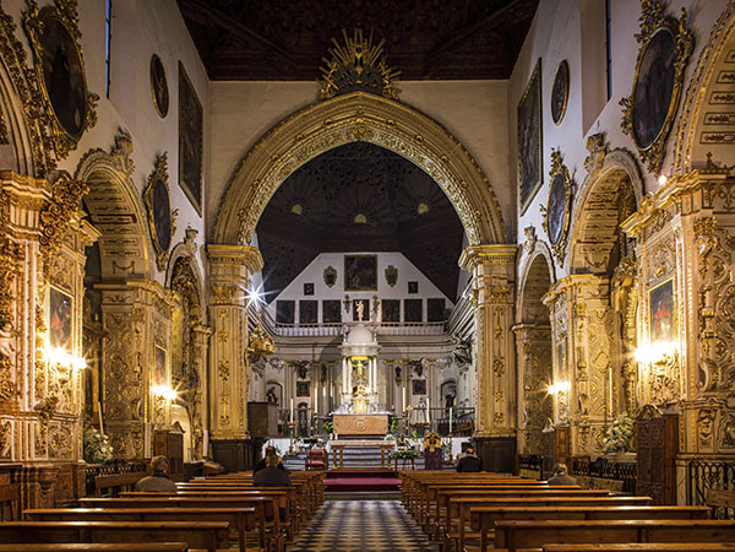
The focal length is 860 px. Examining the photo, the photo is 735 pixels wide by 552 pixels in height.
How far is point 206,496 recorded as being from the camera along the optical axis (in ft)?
33.6

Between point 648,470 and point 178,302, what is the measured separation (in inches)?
458

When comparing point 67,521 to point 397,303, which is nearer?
point 67,521

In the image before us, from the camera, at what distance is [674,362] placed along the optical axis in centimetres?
1124

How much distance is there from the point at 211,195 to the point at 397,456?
29.7 ft

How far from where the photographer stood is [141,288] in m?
16.5

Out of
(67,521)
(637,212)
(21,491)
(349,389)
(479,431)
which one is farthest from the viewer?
(349,389)

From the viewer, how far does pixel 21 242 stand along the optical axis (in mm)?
10648

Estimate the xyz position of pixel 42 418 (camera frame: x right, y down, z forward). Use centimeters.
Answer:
(-412, 181, 1086)

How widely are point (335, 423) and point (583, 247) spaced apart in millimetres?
16199

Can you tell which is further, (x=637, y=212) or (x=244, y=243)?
(x=244, y=243)

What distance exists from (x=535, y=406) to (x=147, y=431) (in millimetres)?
10179

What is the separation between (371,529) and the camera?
13.2m

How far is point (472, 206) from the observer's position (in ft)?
77.8

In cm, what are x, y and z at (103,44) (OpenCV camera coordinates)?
(-448, -392, 1454)

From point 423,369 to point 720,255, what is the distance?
100ft

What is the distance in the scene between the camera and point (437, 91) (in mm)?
24219

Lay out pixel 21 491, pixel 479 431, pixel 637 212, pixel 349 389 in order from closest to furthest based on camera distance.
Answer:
pixel 21 491
pixel 637 212
pixel 479 431
pixel 349 389

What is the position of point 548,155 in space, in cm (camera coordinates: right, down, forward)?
(404, -270, 1916)

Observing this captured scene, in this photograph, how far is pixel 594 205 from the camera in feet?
52.4

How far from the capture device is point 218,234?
2347 centimetres

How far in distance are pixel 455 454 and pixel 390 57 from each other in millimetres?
13339

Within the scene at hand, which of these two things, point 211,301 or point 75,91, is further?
point 211,301
